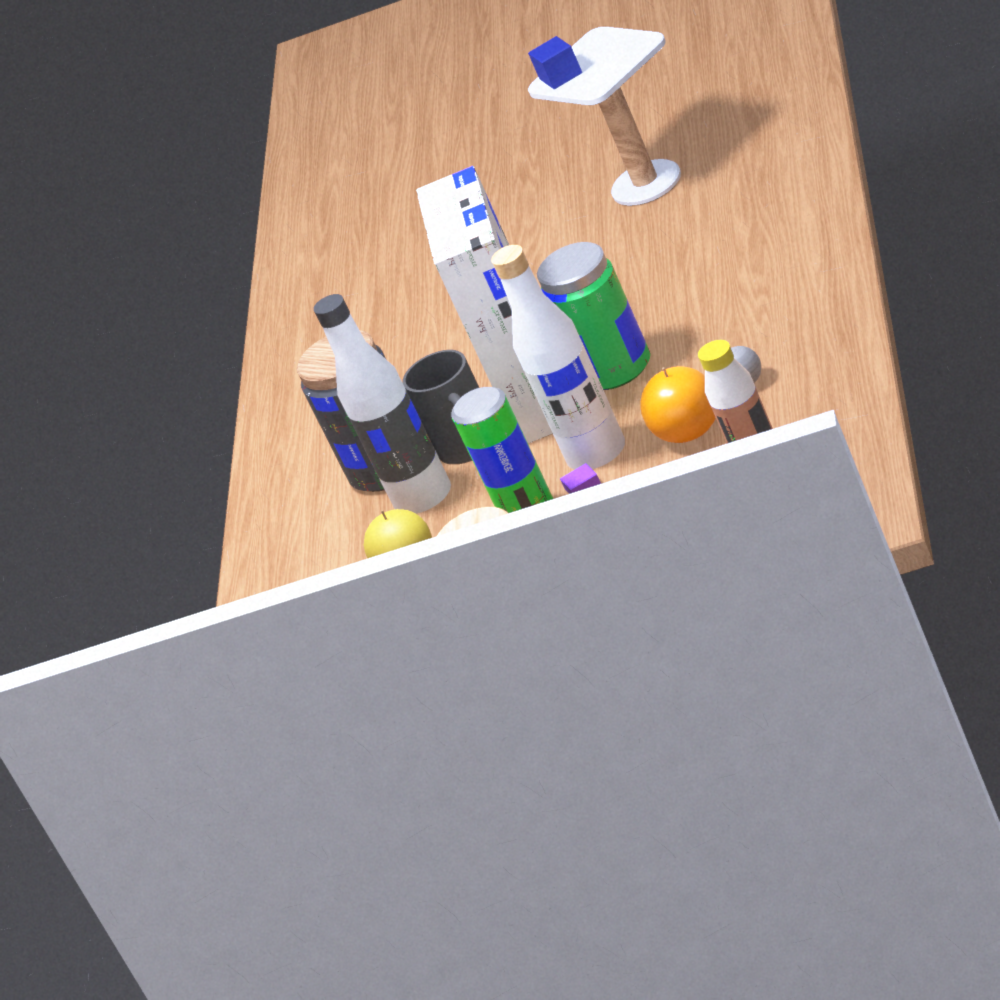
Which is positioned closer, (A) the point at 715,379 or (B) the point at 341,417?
(A) the point at 715,379

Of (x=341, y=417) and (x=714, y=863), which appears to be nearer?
(x=714, y=863)

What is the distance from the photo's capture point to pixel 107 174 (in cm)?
611.6

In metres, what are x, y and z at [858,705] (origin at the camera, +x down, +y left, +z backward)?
(0.159, -0.277, -2.709)

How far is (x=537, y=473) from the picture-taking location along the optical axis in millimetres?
3244

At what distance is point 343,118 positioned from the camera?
4073mm

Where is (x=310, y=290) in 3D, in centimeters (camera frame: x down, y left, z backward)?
(-22.5, 20.4, -377.8)

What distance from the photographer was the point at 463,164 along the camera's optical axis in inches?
152.50

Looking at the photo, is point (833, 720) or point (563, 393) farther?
point (563, 393)

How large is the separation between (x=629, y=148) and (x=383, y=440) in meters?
0.52

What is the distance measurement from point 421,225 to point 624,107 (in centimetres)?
29.8

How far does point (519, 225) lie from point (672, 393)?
53.9cm

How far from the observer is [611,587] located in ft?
8.68

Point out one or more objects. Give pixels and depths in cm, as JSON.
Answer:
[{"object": "bottle", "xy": [382, 414], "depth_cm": 328.8}]

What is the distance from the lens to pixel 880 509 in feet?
10.10

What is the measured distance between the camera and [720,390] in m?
3.15

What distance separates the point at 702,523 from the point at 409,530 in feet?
2.21

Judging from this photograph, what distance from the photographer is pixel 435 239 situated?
10.801 feet
